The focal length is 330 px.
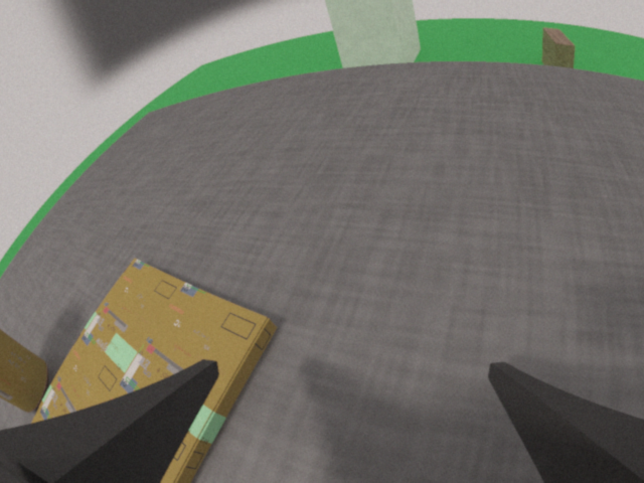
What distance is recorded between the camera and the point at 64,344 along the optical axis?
0.220 m

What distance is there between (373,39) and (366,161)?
6.997 ft

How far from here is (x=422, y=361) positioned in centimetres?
13.7

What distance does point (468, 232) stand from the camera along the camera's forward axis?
17.7 centimetres

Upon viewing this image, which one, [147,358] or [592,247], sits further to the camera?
[147,358]

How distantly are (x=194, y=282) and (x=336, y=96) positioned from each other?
10.66 inches

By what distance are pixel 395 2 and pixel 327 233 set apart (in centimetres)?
223.9

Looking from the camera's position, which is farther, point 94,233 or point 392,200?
point 94,233

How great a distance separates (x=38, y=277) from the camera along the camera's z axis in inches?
12.72

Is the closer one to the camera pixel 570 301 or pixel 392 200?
pixel 570 301

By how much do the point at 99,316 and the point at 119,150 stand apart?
0.454 metres

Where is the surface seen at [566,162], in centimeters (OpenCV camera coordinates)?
(17.9, -6.0, 18.9)

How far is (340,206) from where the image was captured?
0.225 metres

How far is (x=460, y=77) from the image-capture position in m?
0.323

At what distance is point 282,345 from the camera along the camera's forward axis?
6.51 inches

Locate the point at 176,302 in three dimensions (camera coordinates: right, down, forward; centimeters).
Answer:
(-9.4, 3.9, 19.4)

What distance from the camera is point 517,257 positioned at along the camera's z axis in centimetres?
15.5

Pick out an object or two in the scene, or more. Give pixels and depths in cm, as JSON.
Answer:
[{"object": "book", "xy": [159, 345], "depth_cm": 17.5}]
